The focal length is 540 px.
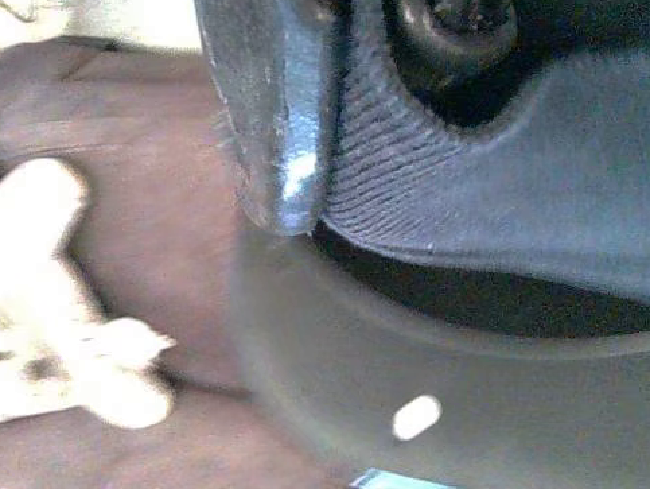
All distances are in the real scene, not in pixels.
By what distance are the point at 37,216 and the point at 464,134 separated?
0.656 metres

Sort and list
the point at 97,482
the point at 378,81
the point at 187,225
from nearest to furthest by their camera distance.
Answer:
the point at 378,81, the point at 187,225, the point at 97,482

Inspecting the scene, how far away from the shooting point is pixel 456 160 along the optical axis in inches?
2.65

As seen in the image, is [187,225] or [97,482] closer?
[187,225]

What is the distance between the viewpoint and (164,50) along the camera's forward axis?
0.927 meters

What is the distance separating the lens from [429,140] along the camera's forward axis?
0.208 feet

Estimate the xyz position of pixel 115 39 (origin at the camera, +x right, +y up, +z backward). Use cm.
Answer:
(-36.9, 35.9, -94.0)

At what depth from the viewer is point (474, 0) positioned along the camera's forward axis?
6.2cm

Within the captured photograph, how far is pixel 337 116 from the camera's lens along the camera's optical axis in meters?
0.063

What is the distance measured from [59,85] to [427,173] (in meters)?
0.796

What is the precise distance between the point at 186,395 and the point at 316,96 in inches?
34.70

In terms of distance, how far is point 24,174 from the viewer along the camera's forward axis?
24.01 inches

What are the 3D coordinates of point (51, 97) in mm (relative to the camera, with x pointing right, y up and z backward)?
(-363, 195, -706)

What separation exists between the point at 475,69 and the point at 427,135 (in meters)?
0.010

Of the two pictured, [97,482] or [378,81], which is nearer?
[378,81]

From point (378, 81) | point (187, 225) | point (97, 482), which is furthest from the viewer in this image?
point (97, 482)

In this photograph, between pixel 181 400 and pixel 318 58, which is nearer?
pixel 318 58

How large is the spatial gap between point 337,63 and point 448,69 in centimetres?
1.4

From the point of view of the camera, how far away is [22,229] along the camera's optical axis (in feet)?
2.004

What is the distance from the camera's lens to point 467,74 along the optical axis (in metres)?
0.065

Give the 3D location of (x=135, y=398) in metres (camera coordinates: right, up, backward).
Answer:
(-0.296, -0.239, -0.821)

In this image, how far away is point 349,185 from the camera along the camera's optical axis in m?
0.074

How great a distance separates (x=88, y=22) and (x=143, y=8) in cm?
11.4
